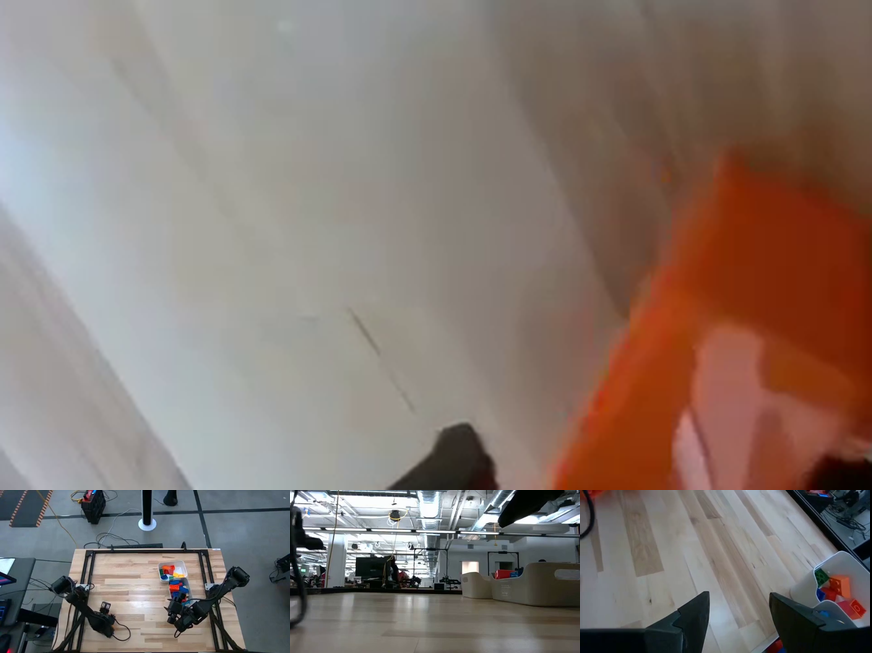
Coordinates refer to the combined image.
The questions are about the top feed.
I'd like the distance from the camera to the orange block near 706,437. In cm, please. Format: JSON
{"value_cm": 7.8}
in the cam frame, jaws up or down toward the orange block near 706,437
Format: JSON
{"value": "up"}
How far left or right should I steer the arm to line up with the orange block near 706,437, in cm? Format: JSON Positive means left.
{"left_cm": -0.4}
